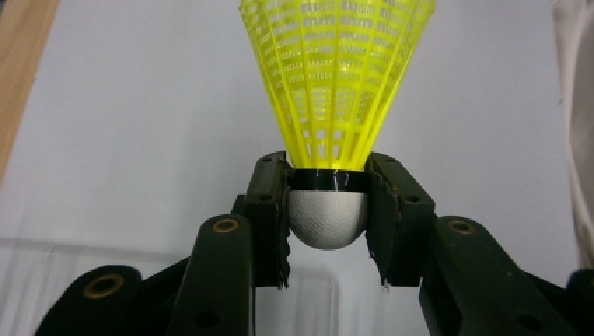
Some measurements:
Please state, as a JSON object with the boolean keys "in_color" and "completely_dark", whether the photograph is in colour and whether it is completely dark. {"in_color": true, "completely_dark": false}
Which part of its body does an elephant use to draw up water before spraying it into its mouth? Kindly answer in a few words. Its trunk
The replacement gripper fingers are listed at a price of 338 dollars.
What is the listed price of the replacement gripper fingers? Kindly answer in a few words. 338 dollars
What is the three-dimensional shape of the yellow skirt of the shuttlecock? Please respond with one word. Cone
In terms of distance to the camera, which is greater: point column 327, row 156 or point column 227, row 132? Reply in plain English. Point column 227, row 132 is the farther one.
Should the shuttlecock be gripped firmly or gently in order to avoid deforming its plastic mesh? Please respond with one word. Gently
